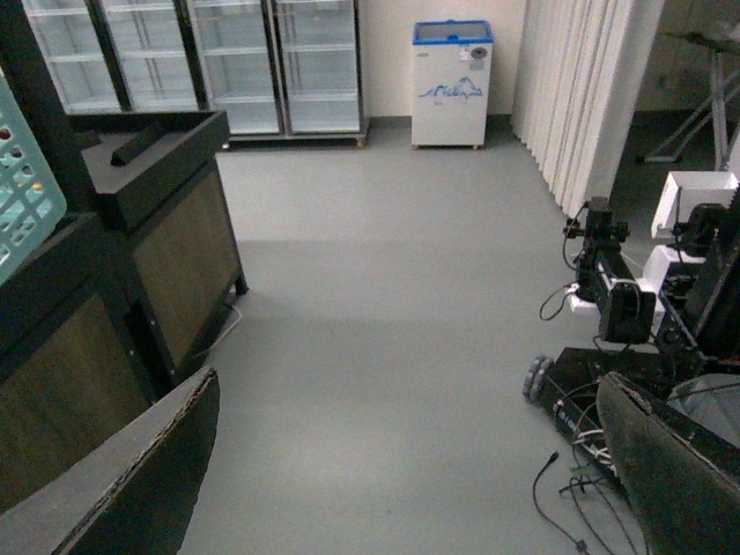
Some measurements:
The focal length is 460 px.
The surface at (676, 472) closer than the surface at (29, 234)? yes
The surface at (148, 485) closer than the surface at (20, 189)? yes
The surface at (7, 246) closer than the surface at (103, 486)? no
I need the actual distance from the surface at (7, 246) to the surface at (29, 234), not the on-screen one. Measure in centimeters. roughly 4.5 cm
Is distance camera to the surface at (165, 464) smaller than 5.1 cm? no
Find the distance between the surface at (20, 189) and the surface at (148, 485). Measure in centimeters. roughly 52.5 cm
